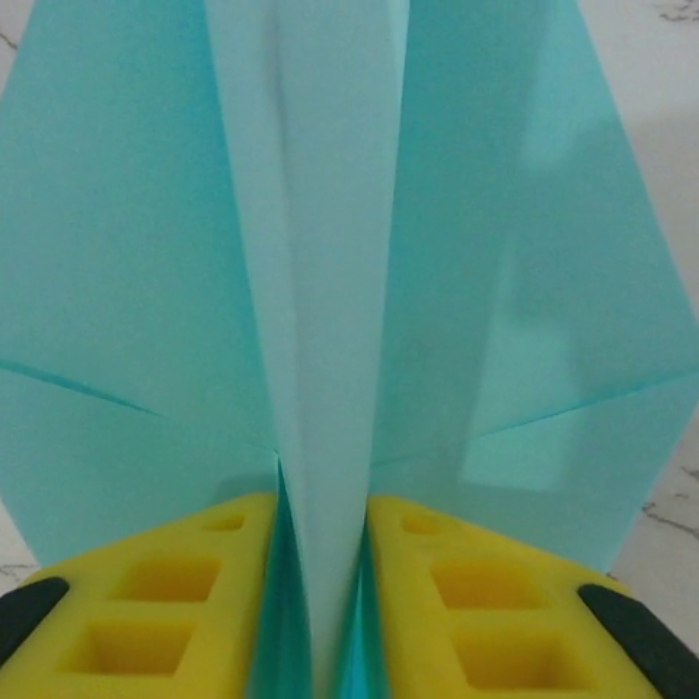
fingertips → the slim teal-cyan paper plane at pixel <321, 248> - 4.6 cm.
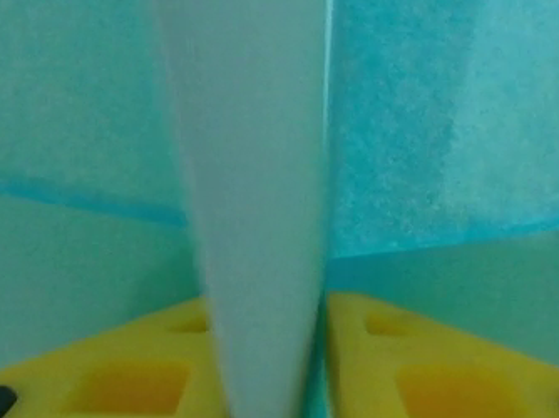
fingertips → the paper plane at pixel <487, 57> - 4.7 cm.
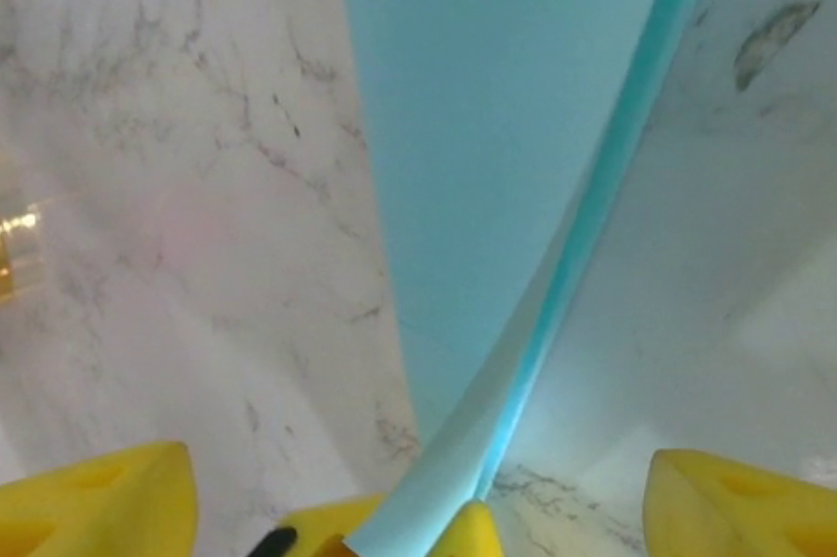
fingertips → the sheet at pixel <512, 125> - 6.5 cm.
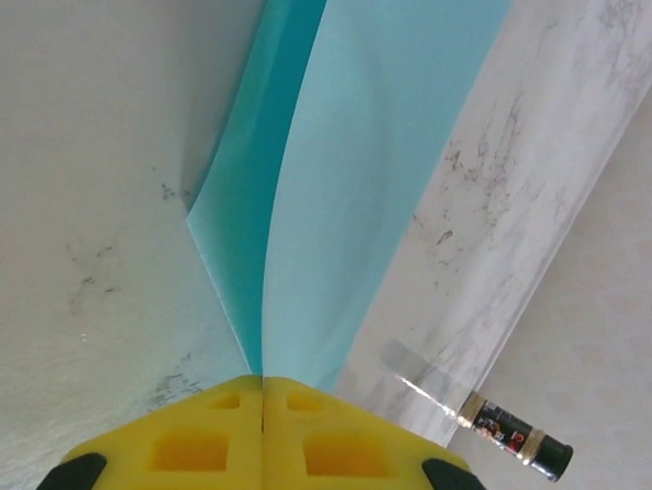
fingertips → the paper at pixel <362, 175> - 6.5 cm.
